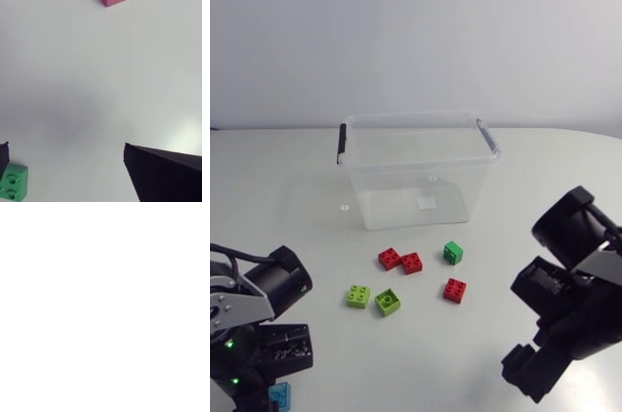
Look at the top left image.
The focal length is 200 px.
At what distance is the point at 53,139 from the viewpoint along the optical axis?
0.698ft

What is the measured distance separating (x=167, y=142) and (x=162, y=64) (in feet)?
0.299

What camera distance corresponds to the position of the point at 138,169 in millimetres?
94

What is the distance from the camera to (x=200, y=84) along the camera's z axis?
22.3 cm

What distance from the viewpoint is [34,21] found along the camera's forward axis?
0.215m

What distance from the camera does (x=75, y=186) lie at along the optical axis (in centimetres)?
21.2

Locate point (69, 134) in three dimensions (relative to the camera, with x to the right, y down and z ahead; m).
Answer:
(-0.034, 0.037, 0.214)

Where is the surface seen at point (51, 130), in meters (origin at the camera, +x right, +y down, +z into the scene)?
(-0.054, 0.033, 0.213)

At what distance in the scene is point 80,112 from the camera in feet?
0.706

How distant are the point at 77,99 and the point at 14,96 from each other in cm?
7.5

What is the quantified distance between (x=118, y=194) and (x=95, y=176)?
0.036m

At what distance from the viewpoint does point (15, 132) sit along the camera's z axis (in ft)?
0.690

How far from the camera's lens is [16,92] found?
212 millimetres

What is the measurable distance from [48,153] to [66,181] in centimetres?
4.0

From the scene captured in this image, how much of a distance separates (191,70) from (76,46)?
0.142 meters

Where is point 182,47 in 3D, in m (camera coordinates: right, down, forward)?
(0.104, -0.065, 0.223)

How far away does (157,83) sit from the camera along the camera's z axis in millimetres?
220

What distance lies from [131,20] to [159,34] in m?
0.039
